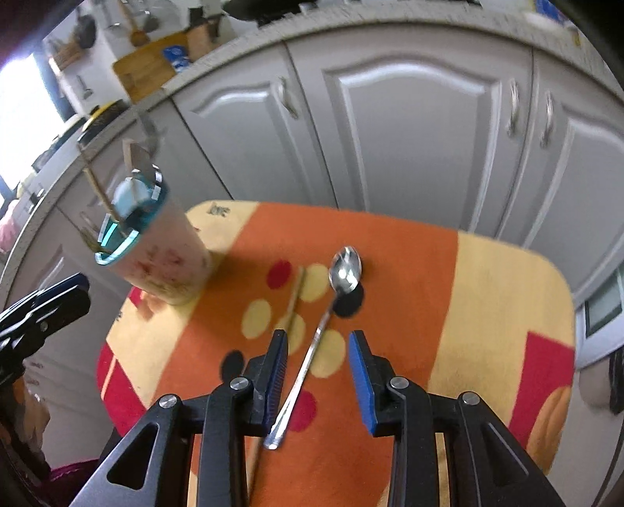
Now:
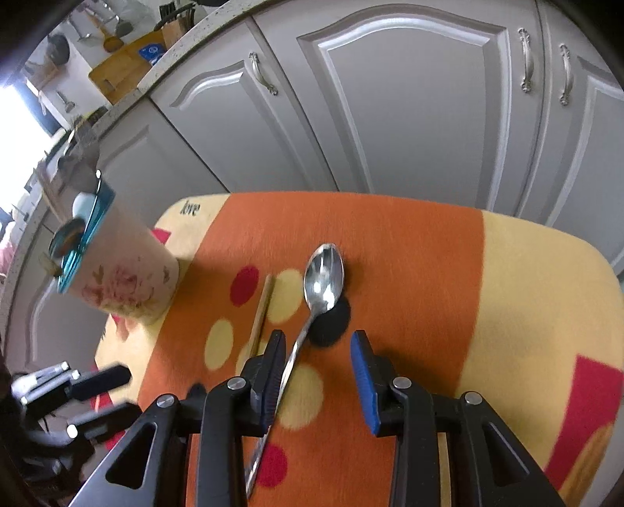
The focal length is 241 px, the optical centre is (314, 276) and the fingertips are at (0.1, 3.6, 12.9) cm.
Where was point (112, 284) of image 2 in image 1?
[161, 263]
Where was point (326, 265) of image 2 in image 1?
[349, 260]
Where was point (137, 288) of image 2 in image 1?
[180, 270]
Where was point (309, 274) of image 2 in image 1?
[335, 266]
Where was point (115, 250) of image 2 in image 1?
[169, 234]
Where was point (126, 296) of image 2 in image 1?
[169, 276]
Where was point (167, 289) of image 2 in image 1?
[203, 275]
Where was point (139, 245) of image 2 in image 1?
[187, 234]
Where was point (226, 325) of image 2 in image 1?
[263, 303]
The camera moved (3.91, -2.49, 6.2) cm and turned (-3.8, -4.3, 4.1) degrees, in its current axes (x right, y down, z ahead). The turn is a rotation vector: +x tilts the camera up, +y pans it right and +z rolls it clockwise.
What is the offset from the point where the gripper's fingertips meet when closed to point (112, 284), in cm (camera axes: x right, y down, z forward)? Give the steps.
Match in image 1: (161, 263)
Lens distortion: too large to triangulate
Depth ≈ 15.9 cm
Right of the camera ≈ -18.0 cm
Down from the camera ≈ 0.7 cm
Offset = (right, down, depth) − fingertips = (-18.0, 0.7, 15.9) − (0.1, 3.6, 12.9) = (-18.1, -2.9, 3.0) cm
If I closed now, would that point be between the fingertips? no
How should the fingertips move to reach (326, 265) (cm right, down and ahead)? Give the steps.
Match in image 1: (349, 260)
Lens distortion: small
Corrected for the turn = (349, 260) rotated by (3.8, 4.3, -4.1) degrees = (366, 240)
Parallax in x = 366 − 326 = 40 px
Pixels from centre = 366 − 314 = 52 px
Depth = (focal length × move right − pixels from centre × move ahead) ÷ parallax = (241 × 3.91 − 52 × 6.2) ÷ 40 = (942.31 − 322.4) ÷ 40 = 619.91 ÷ 40 = 15.5 cm
Right of the camera = (x − centre x) × depth ÷ focal length = (326 − 314) × 15.5 ÷ 241 = 0.8 cm
Down from the camera = (y − centre y) × depth ÷ focal length = (265 − 276) × 15.5 ÷ 241 = -0.7 cm
Offset = (right, down, depth) − fingertips = (0.8, -0.7, 15.5) − (0.1, 3.6, 12.9) = (0.7, -4.3, 2.6) cm
If I closed now, would that point be between the fingertips? no
